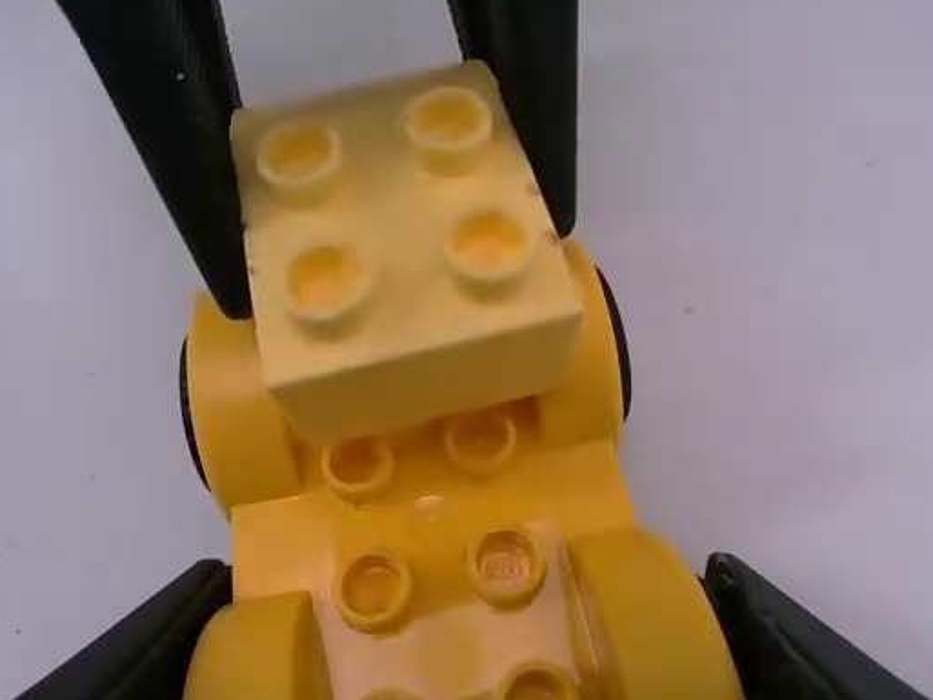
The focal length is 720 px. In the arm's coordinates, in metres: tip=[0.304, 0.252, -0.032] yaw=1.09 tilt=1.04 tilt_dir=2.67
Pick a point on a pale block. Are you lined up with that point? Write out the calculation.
Pale block: pixel (404, 239)
Spot straight below the gripper: (465, 598)
Offset right in the picture ≈ -0.005 m
Offset up in the picture ≈ 0.027 m
Picture right, in the arm's axes = (cos(yaw), sin(yaw)) = (cos(1.09), sin(1.09)) = (0.462, 0.887)
Picture up, in the arm's axes = (-sin(yaw), cos(yaw)) = (-0.887, 0.462)
Move = offset right · picture right + offset up · picture up = -0.005 · (0.462, 0.887) + 0.027 · (-0.887, 0.462) = (-0.026, 0.008) m
New position = tip + move = (0.304, 0.252) + (-0.026, 0.008) = (0.278, 0.260) m
Distance to move = √((-0.026)² + 0.008²) = 0.027 m
Lined up (within 0.02 m)? 0.027 ≥ 0.02, so no
